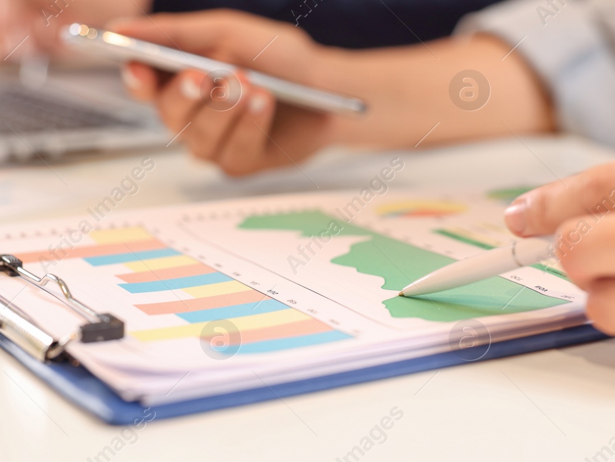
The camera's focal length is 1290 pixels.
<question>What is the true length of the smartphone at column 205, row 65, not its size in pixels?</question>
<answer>6.3 in</answer>
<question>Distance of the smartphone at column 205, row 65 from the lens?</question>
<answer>25.9 in</answer>
